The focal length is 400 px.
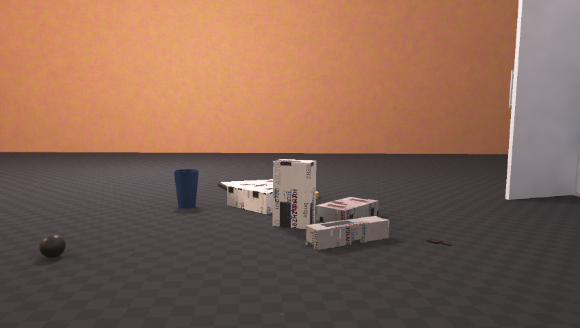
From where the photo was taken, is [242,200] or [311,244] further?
[242,200]

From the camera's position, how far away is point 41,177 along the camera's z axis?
5.911ft

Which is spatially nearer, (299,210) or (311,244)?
(311,244)

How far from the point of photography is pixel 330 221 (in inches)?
40.85

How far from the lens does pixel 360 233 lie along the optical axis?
2.857 feet

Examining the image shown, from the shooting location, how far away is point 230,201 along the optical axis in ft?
4.049

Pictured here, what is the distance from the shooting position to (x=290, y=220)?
3.246 feet

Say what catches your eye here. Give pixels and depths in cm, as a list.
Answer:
- cup (186, 187): 118.0 cm
- box (346, 232): 85.1 cm

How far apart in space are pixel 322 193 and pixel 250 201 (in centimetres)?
38.1

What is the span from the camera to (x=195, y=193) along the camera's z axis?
3.961ft

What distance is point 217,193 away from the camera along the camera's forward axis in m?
1.461

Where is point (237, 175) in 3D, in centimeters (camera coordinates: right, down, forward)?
(-25.0, 5.7, 192.6)

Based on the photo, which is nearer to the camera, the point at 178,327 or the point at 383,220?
the point at 178,327

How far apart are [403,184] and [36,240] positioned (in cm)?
133.0

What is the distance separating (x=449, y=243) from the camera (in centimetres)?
87.8

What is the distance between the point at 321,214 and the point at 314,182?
97mm

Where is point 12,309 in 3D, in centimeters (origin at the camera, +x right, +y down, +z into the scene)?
(-37.7, 19.8, 54.9)

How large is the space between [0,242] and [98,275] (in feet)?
1.115
